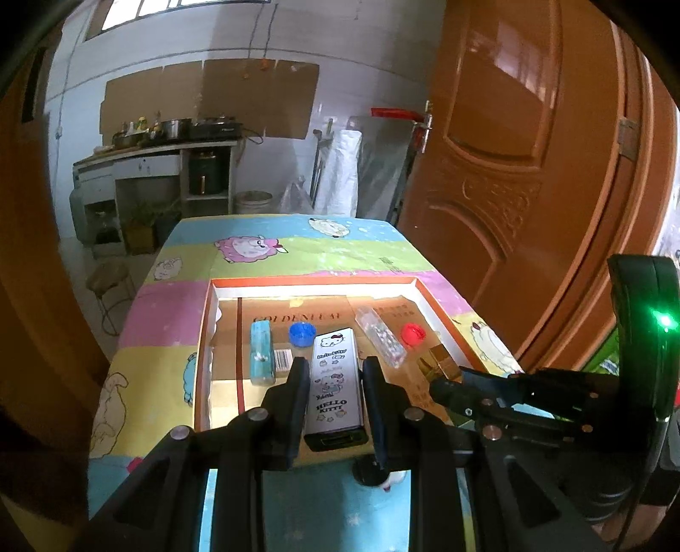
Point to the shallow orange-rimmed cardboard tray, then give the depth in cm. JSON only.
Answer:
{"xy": [315, 281], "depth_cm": 34.4}

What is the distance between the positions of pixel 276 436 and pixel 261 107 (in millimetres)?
2103

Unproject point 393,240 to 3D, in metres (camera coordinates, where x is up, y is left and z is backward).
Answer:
(0.131, -0.129, -0.586)

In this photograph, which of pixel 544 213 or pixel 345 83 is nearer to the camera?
pixel 544 213

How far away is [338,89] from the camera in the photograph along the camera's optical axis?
1.558 m

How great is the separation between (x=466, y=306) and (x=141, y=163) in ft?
5.661

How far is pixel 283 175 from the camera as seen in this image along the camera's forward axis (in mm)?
1845

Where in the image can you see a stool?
(109, 280)

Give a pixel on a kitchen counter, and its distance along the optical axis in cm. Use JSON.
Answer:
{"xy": [162, 157], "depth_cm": 110.2}

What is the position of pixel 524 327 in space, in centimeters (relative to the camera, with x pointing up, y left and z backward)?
(-7.7, -47.2, -53.5)

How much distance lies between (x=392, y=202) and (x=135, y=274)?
156.5cm

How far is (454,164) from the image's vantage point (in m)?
0.766

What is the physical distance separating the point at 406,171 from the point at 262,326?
43.99 inches

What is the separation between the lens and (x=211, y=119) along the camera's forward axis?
3.820 feet

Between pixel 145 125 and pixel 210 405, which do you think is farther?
pixel 145 125

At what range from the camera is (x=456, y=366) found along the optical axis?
0.166 meters

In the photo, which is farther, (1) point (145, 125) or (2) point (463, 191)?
(1) point (145, 125)

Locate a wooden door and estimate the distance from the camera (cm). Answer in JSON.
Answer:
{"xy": [531, 170], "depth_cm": 46.3}

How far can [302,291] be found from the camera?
0.346 m

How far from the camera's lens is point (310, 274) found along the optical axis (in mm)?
404

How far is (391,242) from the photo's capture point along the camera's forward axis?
0.574 metres

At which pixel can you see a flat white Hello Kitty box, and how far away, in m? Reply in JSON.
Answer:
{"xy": [335, 382], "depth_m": 0.117}
